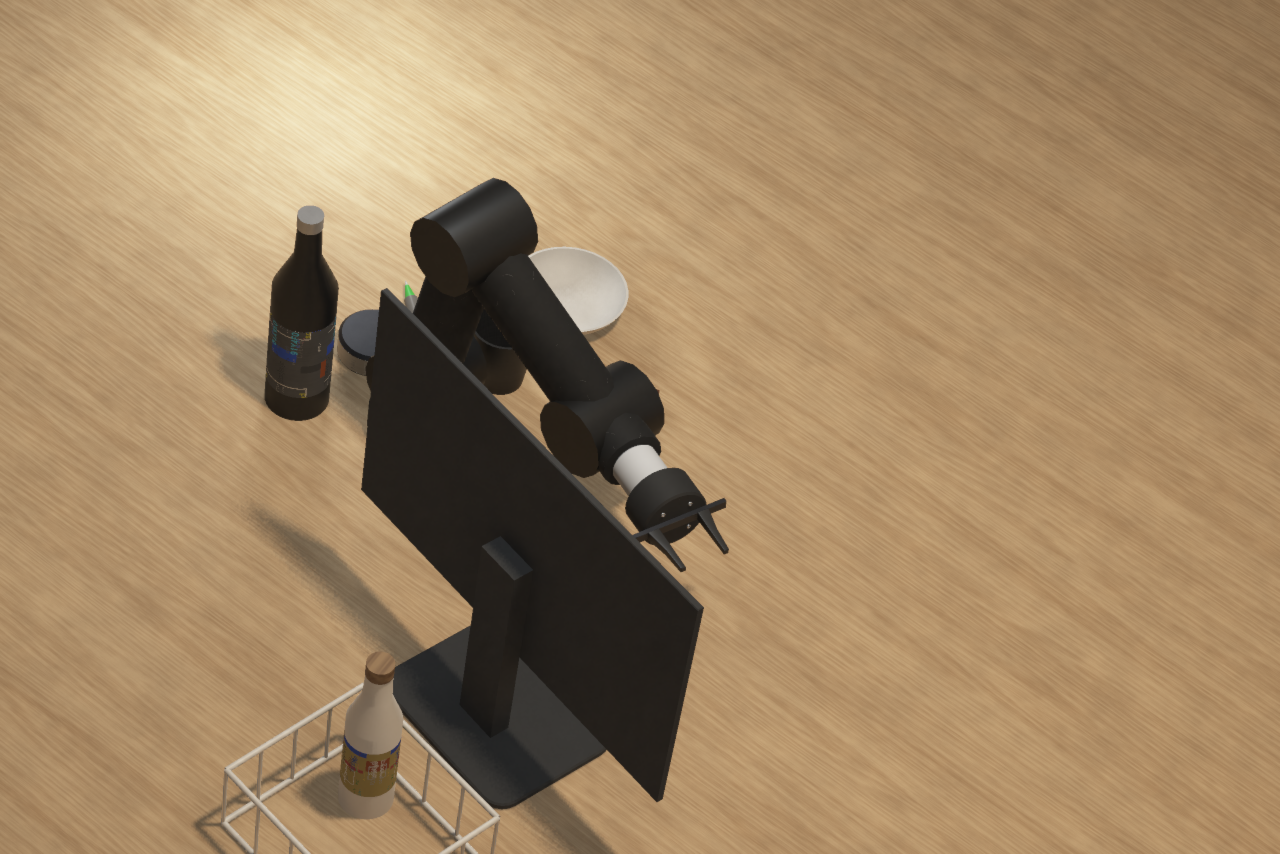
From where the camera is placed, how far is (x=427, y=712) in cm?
388.8

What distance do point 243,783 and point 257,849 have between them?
0.086 metres

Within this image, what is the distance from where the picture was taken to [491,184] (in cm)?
389.5

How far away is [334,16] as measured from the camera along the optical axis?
15.218 ft

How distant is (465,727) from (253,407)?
52.2 centimetres

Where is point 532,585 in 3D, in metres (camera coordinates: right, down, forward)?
(-0.112, 0.165, 3.707)

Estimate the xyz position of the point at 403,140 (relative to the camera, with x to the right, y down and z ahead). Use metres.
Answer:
(-0.298, -0.361, 4.499)

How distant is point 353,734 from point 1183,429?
1188 millimetres

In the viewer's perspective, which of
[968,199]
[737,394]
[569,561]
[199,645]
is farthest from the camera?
[968,199]

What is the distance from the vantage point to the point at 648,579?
3.511m

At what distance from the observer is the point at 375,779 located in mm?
3744

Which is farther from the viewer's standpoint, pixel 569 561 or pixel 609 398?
pixel 609 398

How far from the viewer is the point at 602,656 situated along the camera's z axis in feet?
11.984

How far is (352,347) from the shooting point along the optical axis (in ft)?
13.787

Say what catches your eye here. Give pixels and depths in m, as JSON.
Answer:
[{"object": "bottle", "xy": [302, 326], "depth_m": 4.043}]

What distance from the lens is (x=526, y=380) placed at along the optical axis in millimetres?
4249

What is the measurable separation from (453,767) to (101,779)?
37.6 cm

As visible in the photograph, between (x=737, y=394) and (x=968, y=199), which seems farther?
(x=968, y=199)
